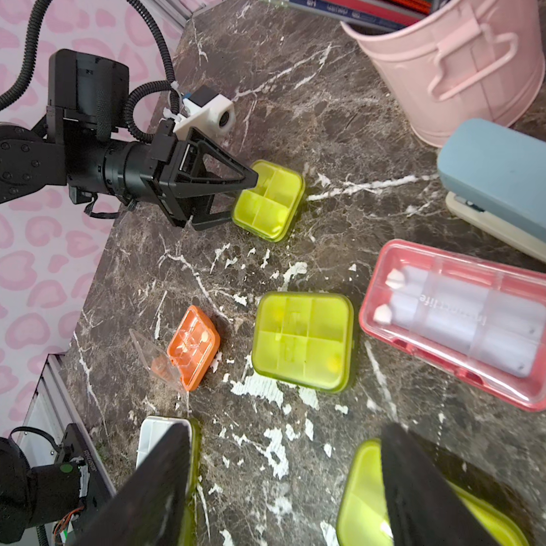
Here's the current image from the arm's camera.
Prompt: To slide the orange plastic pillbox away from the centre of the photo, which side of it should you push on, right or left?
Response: right

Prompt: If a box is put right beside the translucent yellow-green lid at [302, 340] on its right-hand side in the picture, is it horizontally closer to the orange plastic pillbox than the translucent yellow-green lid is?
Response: no

